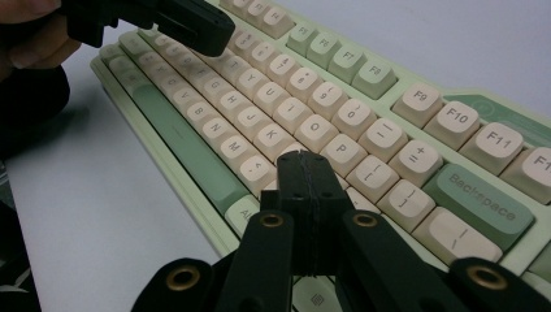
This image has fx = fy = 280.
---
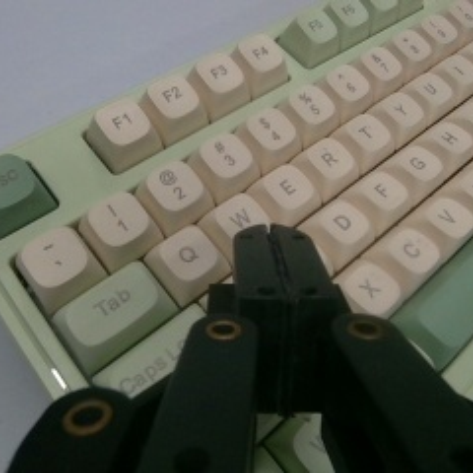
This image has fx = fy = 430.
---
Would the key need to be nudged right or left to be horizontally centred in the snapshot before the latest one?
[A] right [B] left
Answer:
B
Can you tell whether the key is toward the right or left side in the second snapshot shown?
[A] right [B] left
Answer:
B
